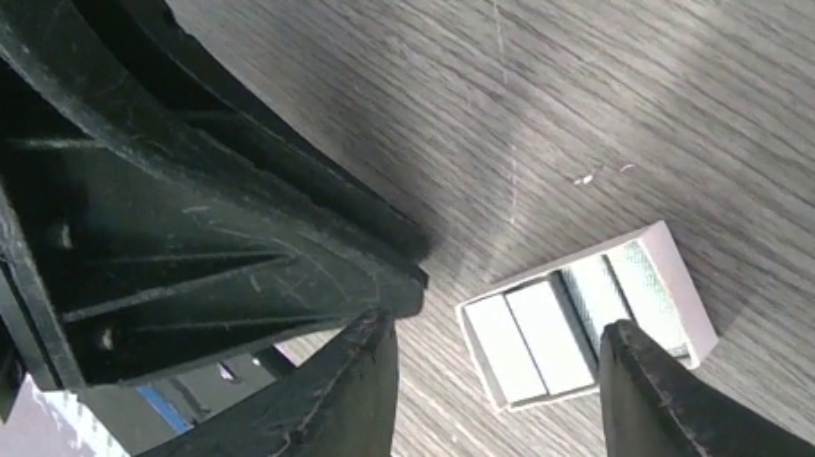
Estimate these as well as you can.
To bring the tool in line with the small white box at (640, 262), nudge it right.
The axial distance from the jaws to the small white box at (640, 262) is 0.7 inches.
